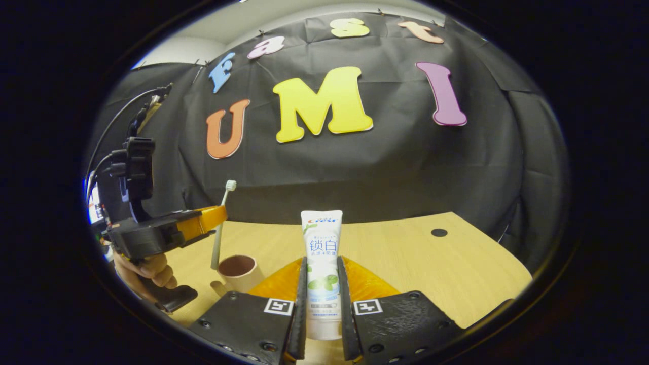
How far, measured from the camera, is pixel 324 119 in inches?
21.01

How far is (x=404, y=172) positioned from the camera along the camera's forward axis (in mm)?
494

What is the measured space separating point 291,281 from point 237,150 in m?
0.722

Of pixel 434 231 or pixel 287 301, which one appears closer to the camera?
pixel 287 301

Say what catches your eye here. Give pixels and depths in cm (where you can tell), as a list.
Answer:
- toothbrush (216, 251)
- toothpaste tube (321, 264): 11.8 cm
- cup (238, 270): 24.8 cm
- wooden tabletop (436, 268): 25.0 cm

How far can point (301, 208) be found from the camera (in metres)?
0.614

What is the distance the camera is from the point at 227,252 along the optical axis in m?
0.409

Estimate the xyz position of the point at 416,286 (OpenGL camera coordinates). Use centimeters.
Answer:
(17.5, -21.9, -22.2)

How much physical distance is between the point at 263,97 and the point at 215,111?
13.98 inches

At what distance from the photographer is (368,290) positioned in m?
0.080

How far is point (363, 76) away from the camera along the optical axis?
45.3 centimetres

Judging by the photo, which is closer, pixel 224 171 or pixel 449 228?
pixel 449 228

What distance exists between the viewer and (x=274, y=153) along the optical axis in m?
0.603

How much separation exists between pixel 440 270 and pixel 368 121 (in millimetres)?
530

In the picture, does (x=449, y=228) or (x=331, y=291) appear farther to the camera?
(x=449, y=228)

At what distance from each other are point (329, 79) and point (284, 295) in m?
0.682

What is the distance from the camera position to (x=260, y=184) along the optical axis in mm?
630

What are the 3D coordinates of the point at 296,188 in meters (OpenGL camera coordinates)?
(-0.112, -0.008, -0.599)
